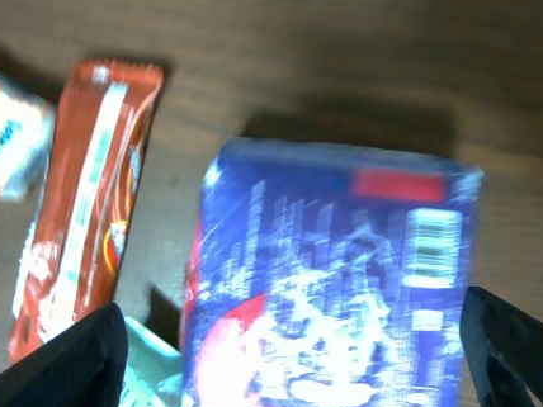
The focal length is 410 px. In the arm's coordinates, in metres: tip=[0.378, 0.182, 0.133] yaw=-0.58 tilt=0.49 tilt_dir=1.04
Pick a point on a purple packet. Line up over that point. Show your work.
Purple packet: pixel (327, 274)
Spot straight below the gripper: (287, 278)
Error right in the picture ≈ 0.017 m
Error up in the picture ≈ 0.002 m
Picture right, in the arm's axes = (cos(yaw), sin(yaw)) = (cos(-0.58), sin(-0.58)) = (0.836, -0.548)
Picture up, in the arm's axes = (-sin(yaw), cos(yaw)) = (0.548, 0.836)
Move = error right · picture right + error up · picture up = 0.017 · (0.836, -0.548) + 0.002 · (0.548, 0.836) = (0.015, -0.008) m
Target = tip + move = (0.378, 0.182) + (0.015, -0.008) = (0.393, 0.174) m
Distance to move = √(0.015² + (-0.008)²) = 0.017 m
Lined up to begin with (within 0.02 m)? 0.017 < 0.02, so yes
